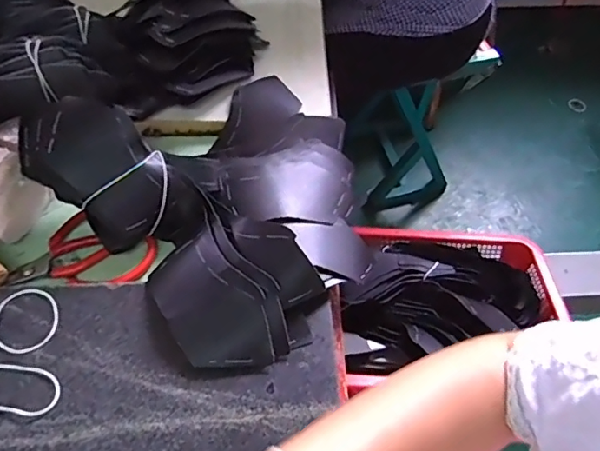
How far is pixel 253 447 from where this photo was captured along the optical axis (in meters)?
0.400

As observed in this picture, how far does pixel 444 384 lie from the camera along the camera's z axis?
0.301 meters

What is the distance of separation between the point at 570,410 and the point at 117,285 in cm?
37.8

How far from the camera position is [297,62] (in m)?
0.664

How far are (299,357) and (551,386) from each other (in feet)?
0.716

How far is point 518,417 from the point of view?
29.5cm

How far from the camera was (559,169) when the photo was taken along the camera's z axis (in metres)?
1.619

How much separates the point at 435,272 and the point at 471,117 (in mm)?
1151

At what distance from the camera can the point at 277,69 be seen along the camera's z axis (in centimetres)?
65.9

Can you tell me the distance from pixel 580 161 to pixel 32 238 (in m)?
1.664

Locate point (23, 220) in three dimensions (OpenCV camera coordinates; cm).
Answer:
(-26.5, -0.6, 50.7)

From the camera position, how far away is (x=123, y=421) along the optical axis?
411 mm

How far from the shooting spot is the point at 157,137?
616 mm

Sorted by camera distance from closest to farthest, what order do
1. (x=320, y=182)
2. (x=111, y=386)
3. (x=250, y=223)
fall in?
1. (x=111, y=386)
2. (x=250, y=223)
3. (x=320, y=182)

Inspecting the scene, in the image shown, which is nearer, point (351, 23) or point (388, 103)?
point (351, 23)

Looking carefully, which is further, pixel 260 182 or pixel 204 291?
pixel 260 182

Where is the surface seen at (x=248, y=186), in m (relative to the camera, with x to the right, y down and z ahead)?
(-0.051, -0.040, 0.516)

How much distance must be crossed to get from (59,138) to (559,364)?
1.445 feet

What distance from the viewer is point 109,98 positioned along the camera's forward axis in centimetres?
57.7

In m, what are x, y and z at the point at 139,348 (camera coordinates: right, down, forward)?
(-0.135, 0.104, 0.443)

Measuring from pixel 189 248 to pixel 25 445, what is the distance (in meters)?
0.193

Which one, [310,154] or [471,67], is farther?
[471,67]

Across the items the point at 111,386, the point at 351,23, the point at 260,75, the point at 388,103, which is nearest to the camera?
the point at 111,386
